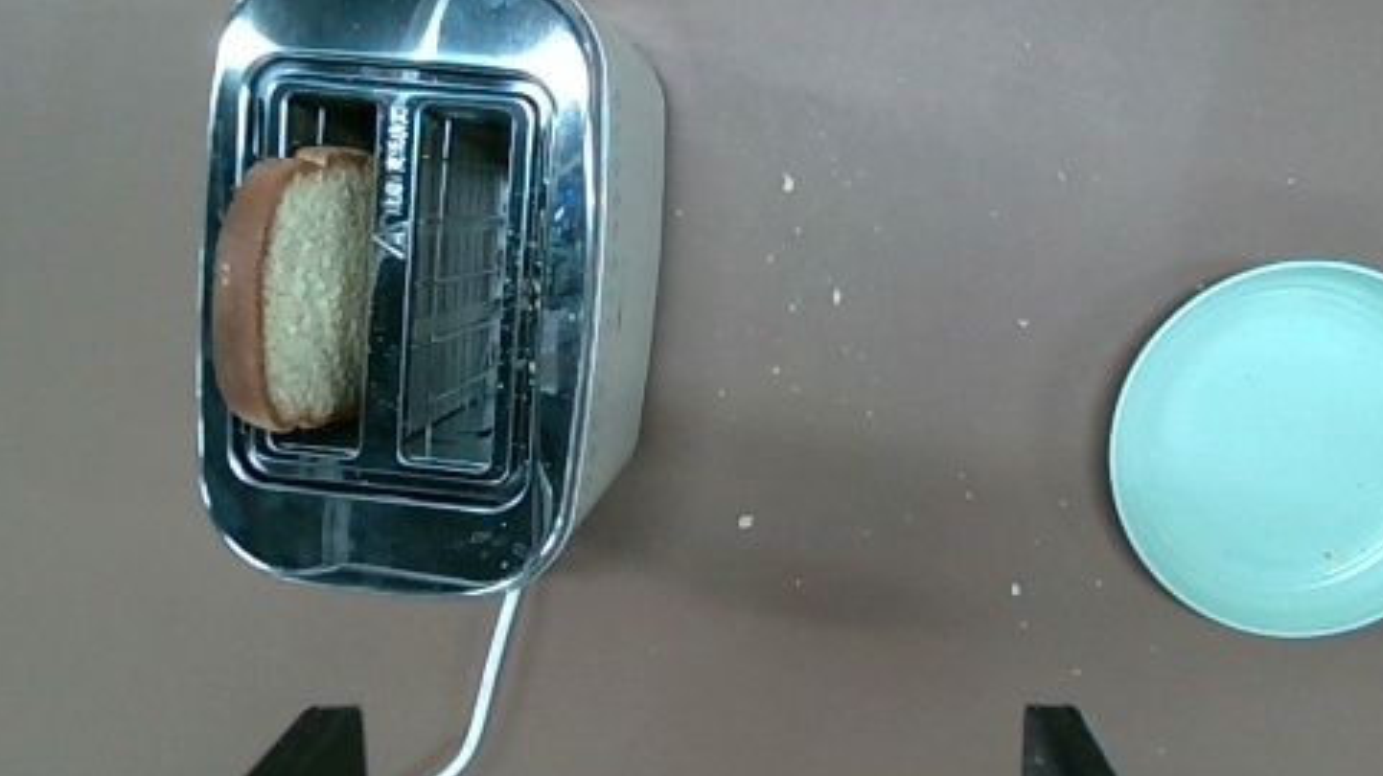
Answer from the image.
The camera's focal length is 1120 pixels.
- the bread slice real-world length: 99 mm
